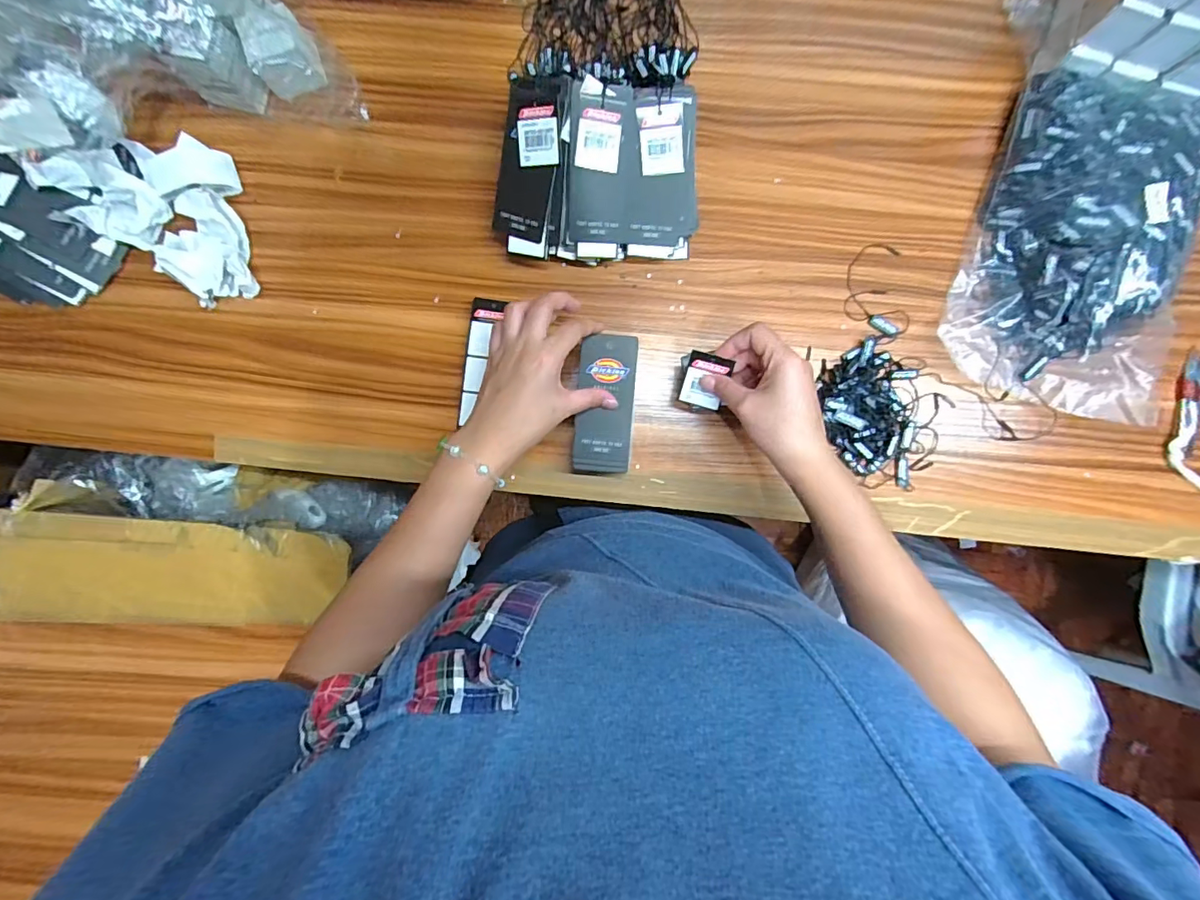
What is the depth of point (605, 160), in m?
0.427
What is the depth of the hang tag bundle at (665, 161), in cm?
44.2
